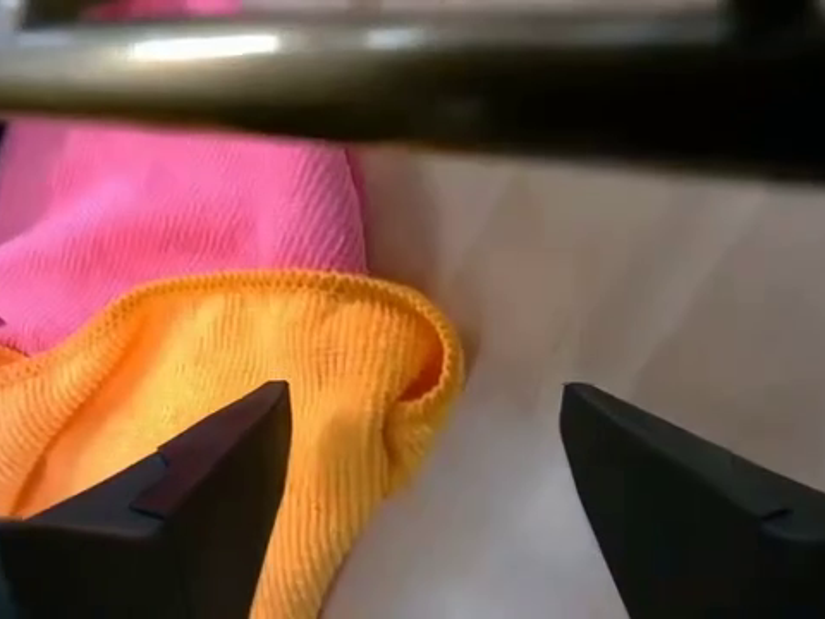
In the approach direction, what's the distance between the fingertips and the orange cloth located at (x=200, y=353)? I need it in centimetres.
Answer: About 2.6 centimetres.
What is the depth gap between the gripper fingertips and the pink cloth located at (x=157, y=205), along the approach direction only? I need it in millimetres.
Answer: About 49 millimetres.
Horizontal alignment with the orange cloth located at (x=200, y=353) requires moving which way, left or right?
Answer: Left.
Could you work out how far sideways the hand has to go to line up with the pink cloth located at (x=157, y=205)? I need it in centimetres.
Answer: Left by 6.9 centimetres.
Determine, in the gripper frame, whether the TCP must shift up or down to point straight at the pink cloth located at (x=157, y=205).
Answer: Up.
